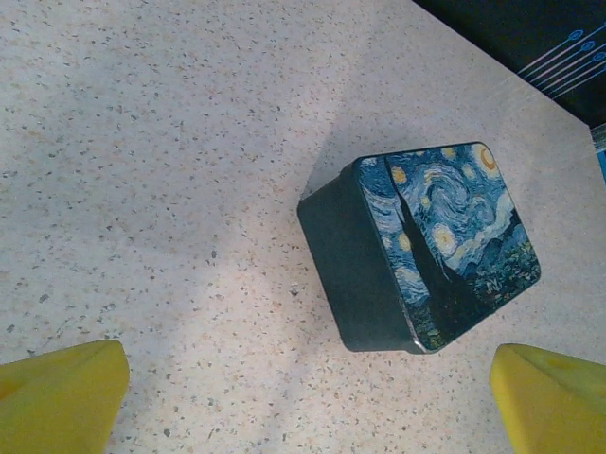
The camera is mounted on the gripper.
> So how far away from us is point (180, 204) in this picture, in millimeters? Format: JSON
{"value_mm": 243}
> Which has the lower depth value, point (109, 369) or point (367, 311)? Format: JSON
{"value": "point (109, 369)"}
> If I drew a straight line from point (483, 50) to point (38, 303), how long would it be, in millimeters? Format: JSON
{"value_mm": 663}
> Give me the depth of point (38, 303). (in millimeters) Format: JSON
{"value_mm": 188}
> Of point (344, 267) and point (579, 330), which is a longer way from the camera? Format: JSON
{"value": "point (579, 330)"}
